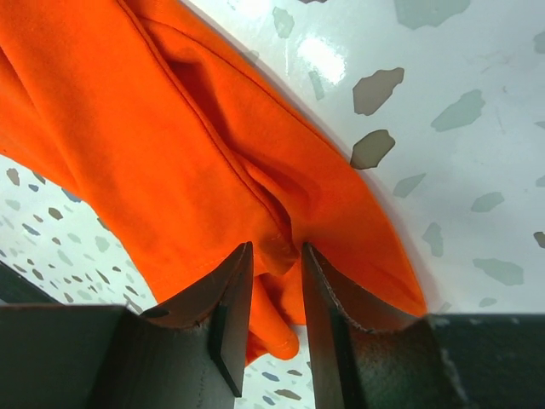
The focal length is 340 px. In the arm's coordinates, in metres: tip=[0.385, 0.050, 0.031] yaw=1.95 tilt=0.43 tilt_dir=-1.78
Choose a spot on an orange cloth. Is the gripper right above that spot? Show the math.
Orange cloth: at (129, 104)
Spot straight below the gripper: (280, 242)
Gap right in the image ≈ -0.066 m
Gap up in the image ≈ 0.056 m
Image right, in the arm's axes = (cos(yaw), sin(yaw)) = (cos(1.95), sin(1.95)) = (-0.370, 0.929)
Image up, in the arm's axes = (-sin(yaw), cos(yaw)) = (-0.929, -0.370)
Move = gap right × image right + gap up × image up = -0.066 × (-0.370, 0.929) + 0.056 × (-0.929, -0.370) = (-0.028, -0.082) m
Target = tip + move = (0.385, 0.050) + (-0.028, -0.082) = (0.357, -0.032) m
Distance to move = √((-0.028)² + (-0.082)²) = 0.087 m
Lined up (within 0.02 m)? 0.087 ≥ 0.02, so no
